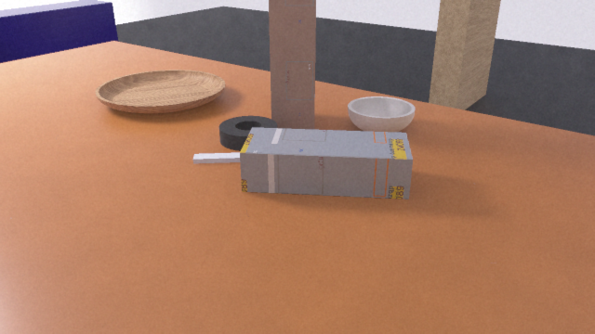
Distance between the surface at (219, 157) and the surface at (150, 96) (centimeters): 26.0
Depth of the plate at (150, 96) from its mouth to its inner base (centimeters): 1.6
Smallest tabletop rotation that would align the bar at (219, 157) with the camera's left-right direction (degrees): 4
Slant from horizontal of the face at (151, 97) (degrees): 0
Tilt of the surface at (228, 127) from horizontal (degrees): 0
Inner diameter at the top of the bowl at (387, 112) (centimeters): 7.7
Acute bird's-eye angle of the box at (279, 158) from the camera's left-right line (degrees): 6
